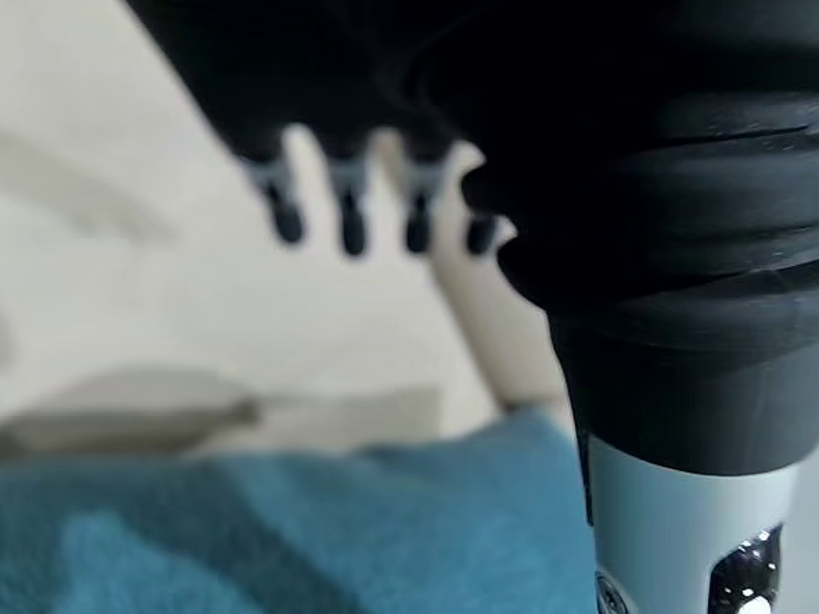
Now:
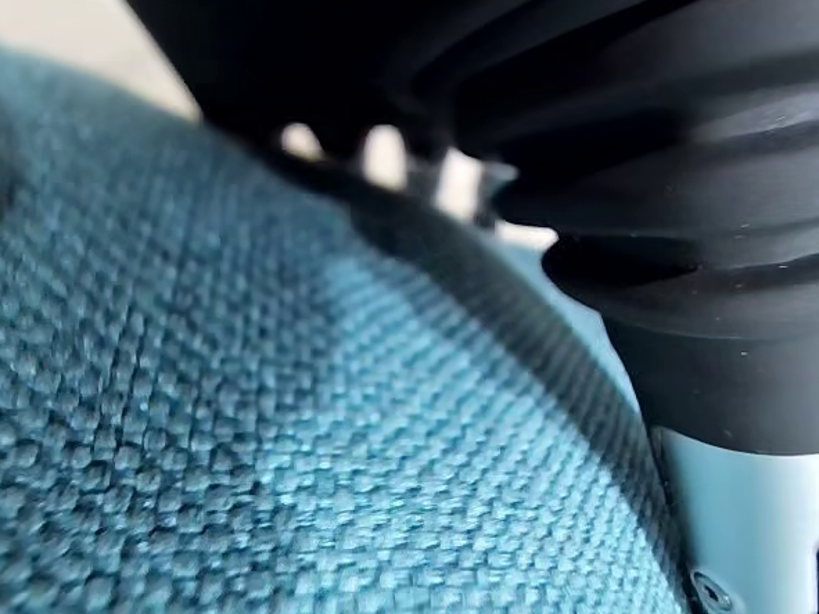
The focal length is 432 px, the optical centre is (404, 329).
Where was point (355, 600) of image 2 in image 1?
out of view
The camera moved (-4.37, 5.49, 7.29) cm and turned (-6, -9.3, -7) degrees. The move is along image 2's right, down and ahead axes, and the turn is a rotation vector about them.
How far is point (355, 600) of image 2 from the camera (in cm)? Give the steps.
In image 1: out of view, so can't triangulate
Depth: about 5.9 cm
